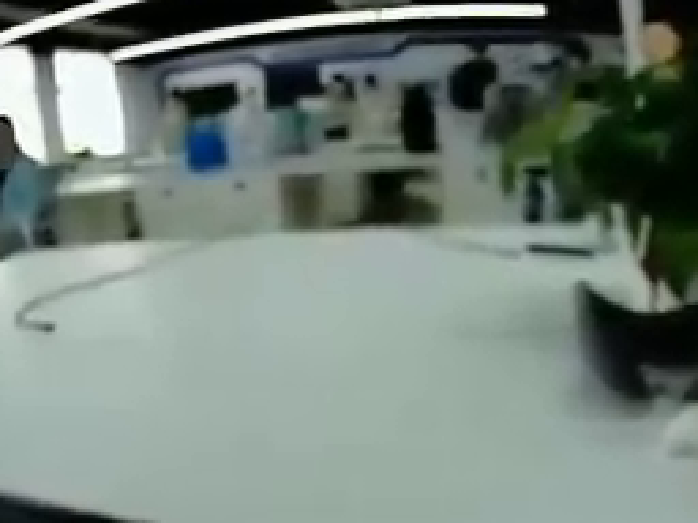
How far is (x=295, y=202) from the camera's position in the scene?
288.4 cm

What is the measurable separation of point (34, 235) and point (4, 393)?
87.07 inches

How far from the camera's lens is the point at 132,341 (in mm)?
616

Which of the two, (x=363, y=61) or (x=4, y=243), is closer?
(x=4, y=243)

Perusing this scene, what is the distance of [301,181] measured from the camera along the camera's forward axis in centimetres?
300.9

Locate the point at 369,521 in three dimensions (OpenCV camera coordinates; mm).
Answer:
(17, 152, 316)

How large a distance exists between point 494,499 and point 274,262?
0.66 meters

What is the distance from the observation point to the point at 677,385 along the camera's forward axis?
0.41 m

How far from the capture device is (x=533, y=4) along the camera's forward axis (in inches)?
184.93

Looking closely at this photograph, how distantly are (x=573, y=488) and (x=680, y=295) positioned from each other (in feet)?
0.78

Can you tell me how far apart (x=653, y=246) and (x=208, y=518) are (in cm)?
42.7

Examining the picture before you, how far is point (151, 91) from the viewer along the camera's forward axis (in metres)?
4.83

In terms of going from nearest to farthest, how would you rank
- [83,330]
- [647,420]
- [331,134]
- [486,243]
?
[647,420]
[83,330]
[486,243]
[331,134]

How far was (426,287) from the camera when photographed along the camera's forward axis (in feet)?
2.47

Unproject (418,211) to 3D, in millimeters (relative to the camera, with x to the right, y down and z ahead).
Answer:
(430, -308, 3523)

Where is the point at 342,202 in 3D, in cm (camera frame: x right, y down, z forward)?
(-3.8, -37.1, 367.6)

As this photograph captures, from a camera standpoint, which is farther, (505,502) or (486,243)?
(486,243)

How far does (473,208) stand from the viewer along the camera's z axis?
257.0 cm

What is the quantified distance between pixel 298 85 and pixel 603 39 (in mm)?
2713

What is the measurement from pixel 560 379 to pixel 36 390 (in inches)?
19.43

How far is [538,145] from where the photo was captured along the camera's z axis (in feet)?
1.87

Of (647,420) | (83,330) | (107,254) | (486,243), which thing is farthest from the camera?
(107,254)

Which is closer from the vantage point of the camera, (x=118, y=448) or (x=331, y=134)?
(x=118, y=448)
